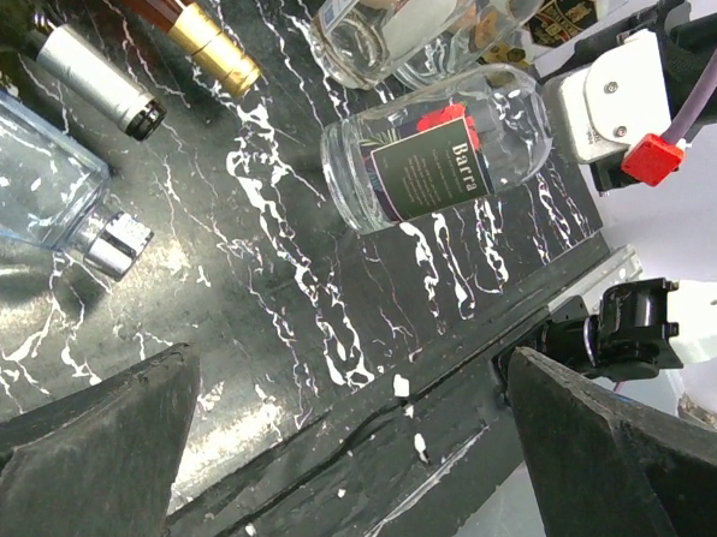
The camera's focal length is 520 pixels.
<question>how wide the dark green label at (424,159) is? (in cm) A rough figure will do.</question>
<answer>Roughly 8cm.</answer>
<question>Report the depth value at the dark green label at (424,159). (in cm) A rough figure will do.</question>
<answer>The dark green label at (424,159) sits about 35cm away.</answer>
